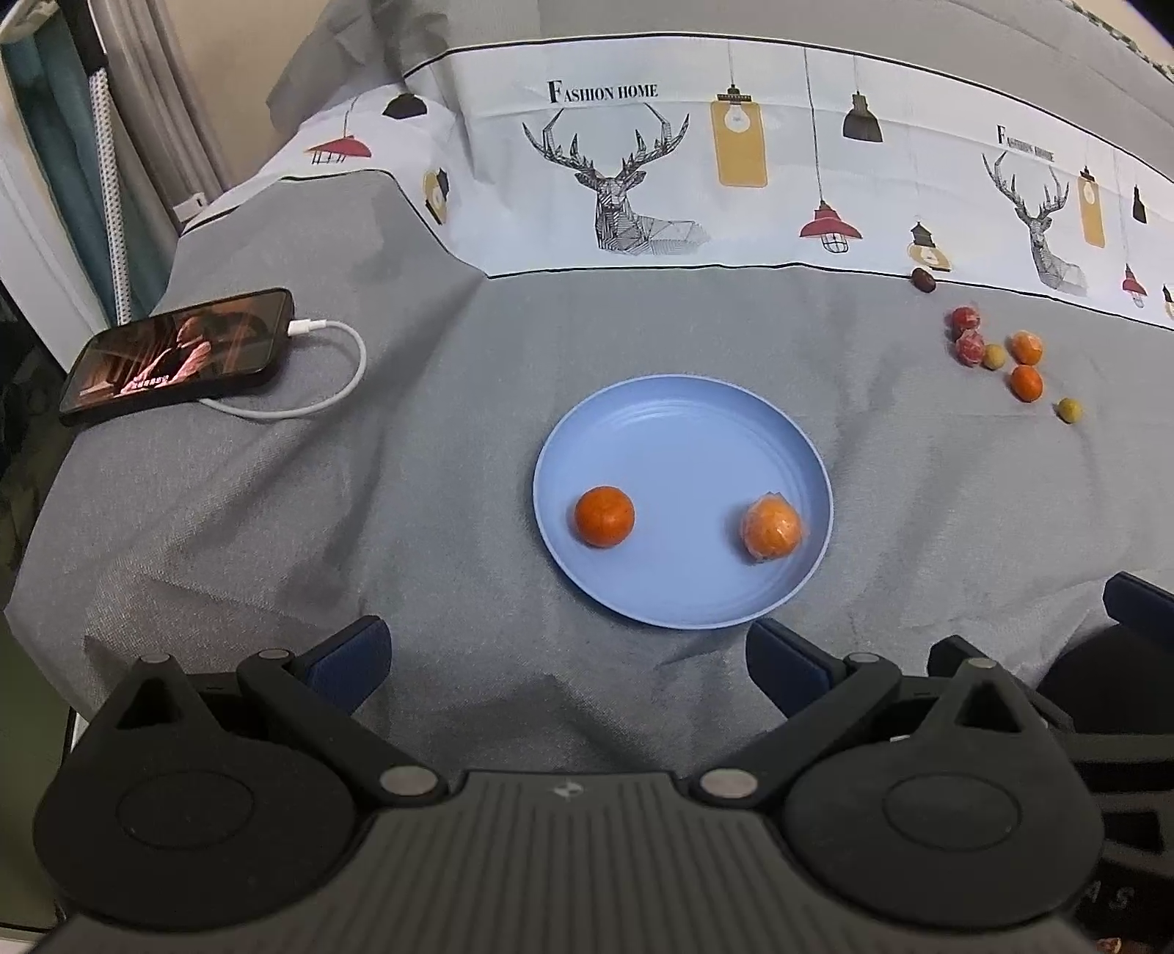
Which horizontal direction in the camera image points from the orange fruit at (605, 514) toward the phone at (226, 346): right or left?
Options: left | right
left

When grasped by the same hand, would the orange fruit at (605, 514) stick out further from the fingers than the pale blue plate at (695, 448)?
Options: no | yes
no

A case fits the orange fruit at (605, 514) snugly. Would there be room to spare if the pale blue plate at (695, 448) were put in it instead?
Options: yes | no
no

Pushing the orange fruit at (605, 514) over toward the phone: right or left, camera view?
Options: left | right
left

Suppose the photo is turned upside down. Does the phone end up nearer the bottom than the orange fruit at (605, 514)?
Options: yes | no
yes

